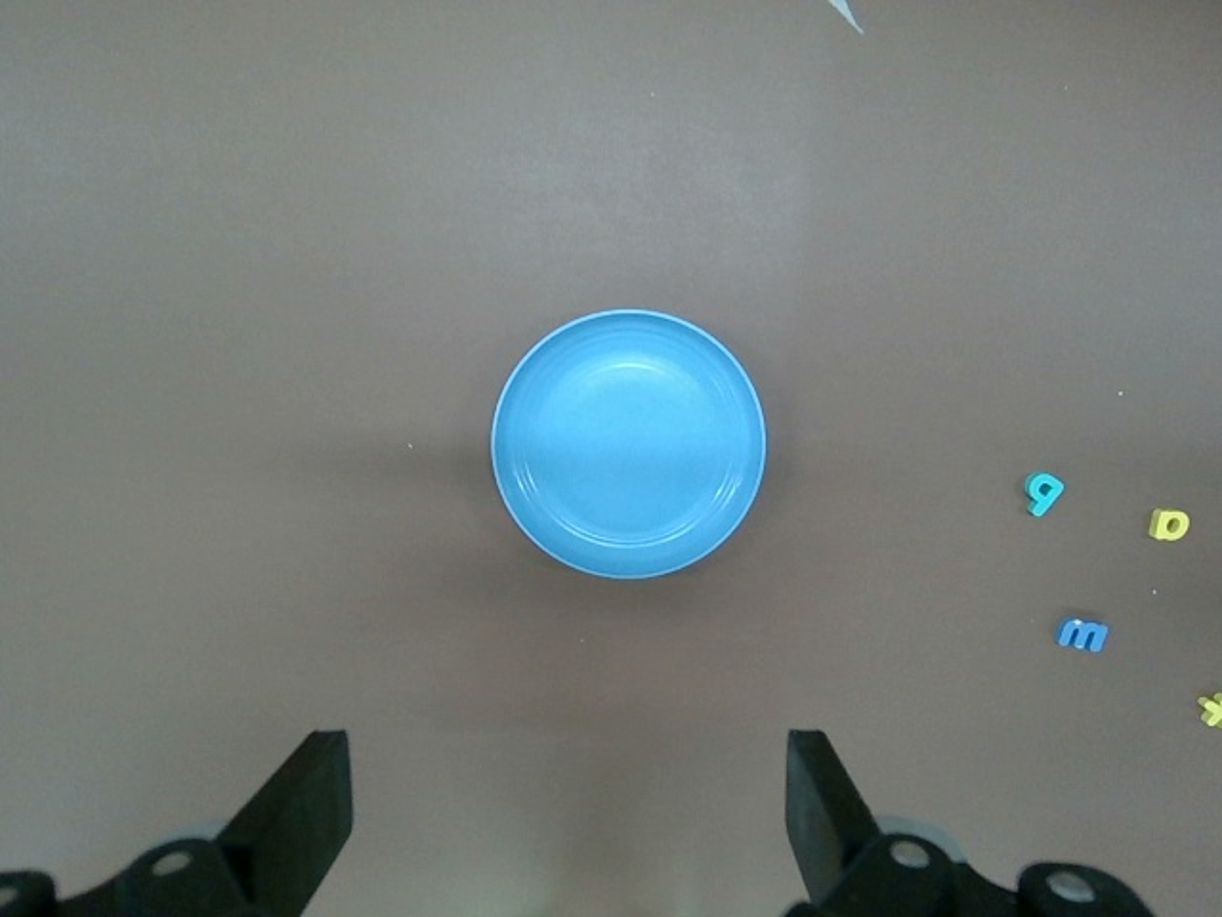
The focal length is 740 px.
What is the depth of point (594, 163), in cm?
51.6
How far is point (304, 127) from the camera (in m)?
0.506
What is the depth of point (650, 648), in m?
0.595
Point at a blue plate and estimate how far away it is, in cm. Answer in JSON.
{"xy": [631, 440], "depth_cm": 55.2}
